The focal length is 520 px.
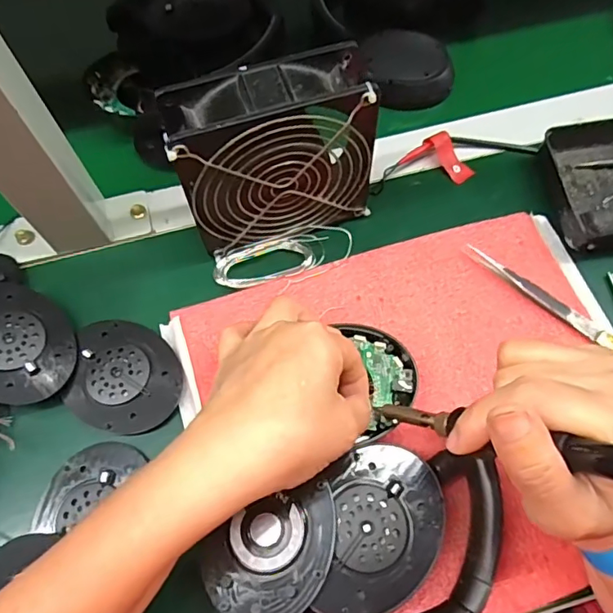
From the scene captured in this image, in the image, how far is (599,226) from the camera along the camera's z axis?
34.4cm

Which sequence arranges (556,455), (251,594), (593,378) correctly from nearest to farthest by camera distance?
(556,455)
(593,378)
(251,594)

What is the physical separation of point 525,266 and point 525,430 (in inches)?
7.97

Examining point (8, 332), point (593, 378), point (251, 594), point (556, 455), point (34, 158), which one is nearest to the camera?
point (556, 455)

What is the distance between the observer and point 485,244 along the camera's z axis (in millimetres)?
368

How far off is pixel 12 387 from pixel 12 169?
0.13 m

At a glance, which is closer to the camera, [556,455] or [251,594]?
[556,455]

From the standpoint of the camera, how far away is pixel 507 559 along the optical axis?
11.28 inches

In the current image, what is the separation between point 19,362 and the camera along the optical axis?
32.5 cm

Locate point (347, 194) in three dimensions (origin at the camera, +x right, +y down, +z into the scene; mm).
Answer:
(28, -77, 354)

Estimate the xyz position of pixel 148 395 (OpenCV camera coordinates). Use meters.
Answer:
(-0.101, 0.057, 0.332)

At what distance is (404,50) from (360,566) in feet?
1.27

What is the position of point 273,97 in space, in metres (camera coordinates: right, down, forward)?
(-0.018, -0.113, 0.280)

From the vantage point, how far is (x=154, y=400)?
332mm

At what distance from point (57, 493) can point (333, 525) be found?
165 millimetres

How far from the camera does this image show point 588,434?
194 mm

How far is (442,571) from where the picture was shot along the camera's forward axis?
0.937ft

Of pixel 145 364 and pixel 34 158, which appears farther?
pixel 145 364

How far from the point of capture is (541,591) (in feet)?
0.92

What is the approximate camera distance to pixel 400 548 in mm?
262

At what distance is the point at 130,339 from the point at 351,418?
17.3cm

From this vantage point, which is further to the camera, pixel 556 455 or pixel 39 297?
pixel 39 297

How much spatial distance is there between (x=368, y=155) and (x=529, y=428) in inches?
7.94
